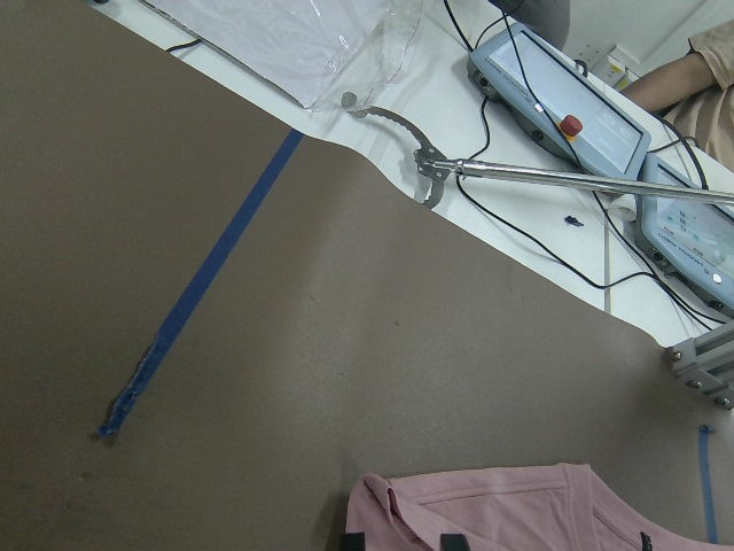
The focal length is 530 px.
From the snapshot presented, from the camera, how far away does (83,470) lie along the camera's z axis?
0.769 feet

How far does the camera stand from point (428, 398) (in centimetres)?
33.4

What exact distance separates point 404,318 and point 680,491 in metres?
0.245

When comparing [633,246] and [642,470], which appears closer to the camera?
[642,470]

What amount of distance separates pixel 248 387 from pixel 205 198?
12.6 centimetres

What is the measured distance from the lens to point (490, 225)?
0.625m

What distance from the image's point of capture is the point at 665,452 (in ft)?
1.325

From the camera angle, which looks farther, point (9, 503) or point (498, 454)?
point (498, 454)

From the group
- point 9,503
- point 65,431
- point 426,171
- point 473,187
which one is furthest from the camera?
point 473,187

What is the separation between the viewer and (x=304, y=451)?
28.2 cm

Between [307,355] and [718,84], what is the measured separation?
49.03 inches

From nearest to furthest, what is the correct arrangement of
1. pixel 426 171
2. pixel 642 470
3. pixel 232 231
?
pixel 232 231, pixel 642 470, pixel 426 171

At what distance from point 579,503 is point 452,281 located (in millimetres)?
169

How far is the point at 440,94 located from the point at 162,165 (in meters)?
0.481

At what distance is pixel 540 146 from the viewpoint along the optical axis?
0.764 m

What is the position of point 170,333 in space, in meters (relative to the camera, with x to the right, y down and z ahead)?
(-0.104, 0.029, 0.283)

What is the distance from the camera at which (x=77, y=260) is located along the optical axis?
281 mm

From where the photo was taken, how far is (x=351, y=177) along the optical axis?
403 millimetres

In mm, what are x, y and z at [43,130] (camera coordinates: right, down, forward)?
(-190, -87, 310)

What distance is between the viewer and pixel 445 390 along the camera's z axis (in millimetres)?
343

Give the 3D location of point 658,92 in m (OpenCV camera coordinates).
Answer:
(0.645, -0.412, 1.177)

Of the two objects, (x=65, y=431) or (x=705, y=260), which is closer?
(x=65, y=431)

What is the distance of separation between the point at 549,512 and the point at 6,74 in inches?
16.76
